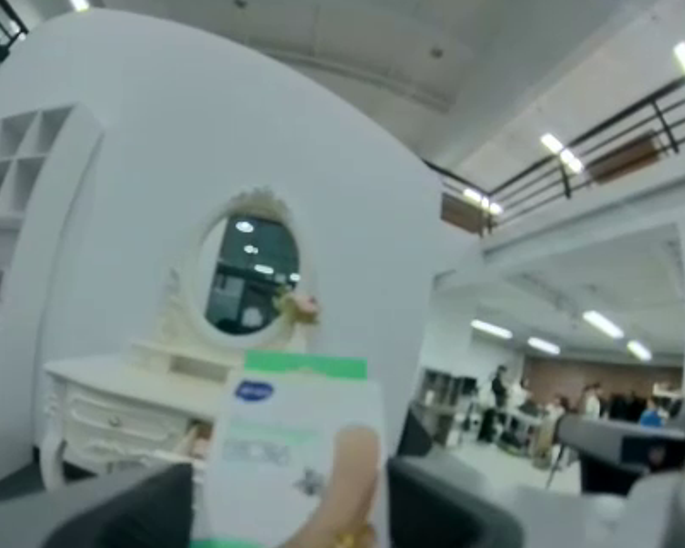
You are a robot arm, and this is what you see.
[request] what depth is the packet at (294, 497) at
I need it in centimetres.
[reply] 6.3 cm
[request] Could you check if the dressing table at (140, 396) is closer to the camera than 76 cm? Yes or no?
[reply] yes
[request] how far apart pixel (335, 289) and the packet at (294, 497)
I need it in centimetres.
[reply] 108.0 cm
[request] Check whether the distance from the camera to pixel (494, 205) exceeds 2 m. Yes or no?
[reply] yes
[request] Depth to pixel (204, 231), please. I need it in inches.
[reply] 39.1 in
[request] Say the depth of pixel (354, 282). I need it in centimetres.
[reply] 117.6 cm
